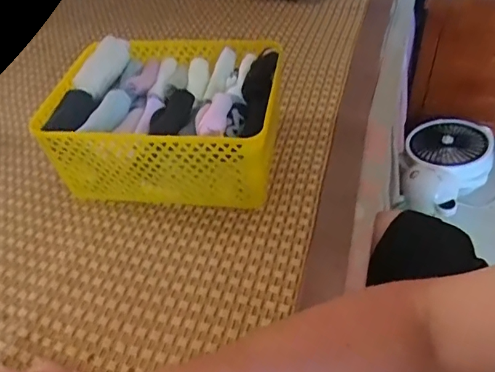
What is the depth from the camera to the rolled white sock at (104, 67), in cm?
61.2
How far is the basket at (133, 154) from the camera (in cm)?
60.5
